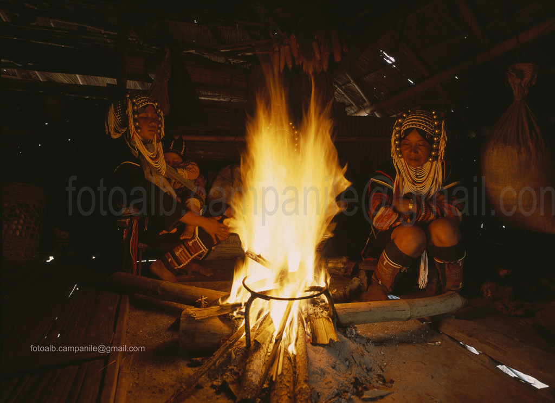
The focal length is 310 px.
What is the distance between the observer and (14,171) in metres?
4.27

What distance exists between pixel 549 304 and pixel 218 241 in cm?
347

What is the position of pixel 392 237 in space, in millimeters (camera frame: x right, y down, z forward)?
(1211, 382, 3215)

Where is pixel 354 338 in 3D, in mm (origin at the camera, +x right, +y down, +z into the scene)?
(623, 1106, 2465)

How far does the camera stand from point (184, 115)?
466 centimetres

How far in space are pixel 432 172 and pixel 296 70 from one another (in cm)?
230

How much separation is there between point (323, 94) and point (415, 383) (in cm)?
352

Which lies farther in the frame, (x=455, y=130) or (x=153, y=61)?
(x=455, y=130)

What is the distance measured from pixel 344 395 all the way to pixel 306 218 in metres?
1.76

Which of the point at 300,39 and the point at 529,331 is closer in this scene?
the point at 529,331

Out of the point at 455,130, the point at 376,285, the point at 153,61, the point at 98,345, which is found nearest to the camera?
the point at 98,345

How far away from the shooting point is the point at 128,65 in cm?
458

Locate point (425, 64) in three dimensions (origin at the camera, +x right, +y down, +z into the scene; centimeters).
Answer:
(221, -204, 455)

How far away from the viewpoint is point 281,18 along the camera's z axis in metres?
3.97

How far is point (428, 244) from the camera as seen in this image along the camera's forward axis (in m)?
3.22

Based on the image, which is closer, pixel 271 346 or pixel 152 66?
pixel 271 346

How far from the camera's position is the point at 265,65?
4.62m

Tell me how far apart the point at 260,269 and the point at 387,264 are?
4.31ft

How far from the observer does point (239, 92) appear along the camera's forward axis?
17.3 ft

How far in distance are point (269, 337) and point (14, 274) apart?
3.22m

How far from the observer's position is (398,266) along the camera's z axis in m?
3.12

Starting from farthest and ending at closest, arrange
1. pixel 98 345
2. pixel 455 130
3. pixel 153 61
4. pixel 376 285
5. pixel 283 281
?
pixel 455 130, pixel 153 61, pixel 376 285, pixel 283 281, pixel 98 345

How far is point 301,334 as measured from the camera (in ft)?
7.34
